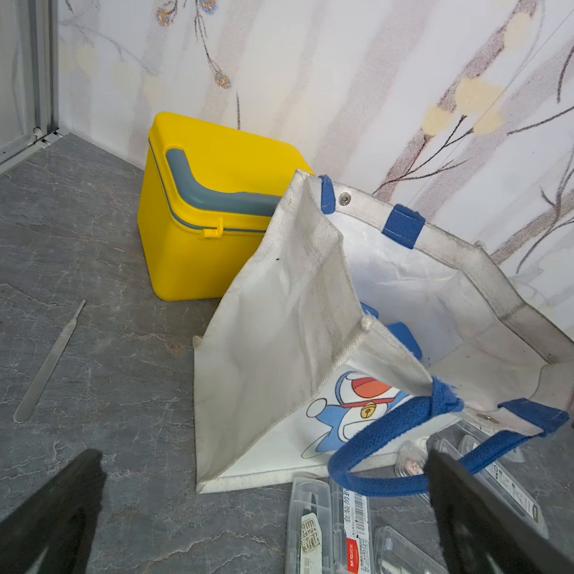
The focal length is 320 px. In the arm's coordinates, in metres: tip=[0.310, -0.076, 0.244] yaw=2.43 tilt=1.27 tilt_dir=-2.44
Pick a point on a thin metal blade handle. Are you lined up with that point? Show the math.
Thin metal blade handle: at (50, 362)
Going straight down, the gripper lands at: (126, 553)
Error right in the image ≈ -0.104 m
Error up in the image ≈ 0.125 m
Image right, in the arm's axes = (cos(yaw), sin(yaw)) = (cos(2.43), sin(2.43)) = (-0.757, 0.653)
Image up, in the arm's axes = (-sin(yaw), cos(yaw)) = (-0.653, -0.757)
Move = error right × image right + error up × image up = -0.104 × (-0.757, 0.653) + 0.125 × (-0.653, -0.757) = (-0.003, -0.163) m
Target = tip + move = (0.310, -0.076) + (-0.003, -0.163) = (0.307, -0.239) m
Distance to move = √((-0.003)² + (-0.163)²) = 0.163 m
Lined up (within 0.02 m)? 0.163 ≥ 0.02, so no
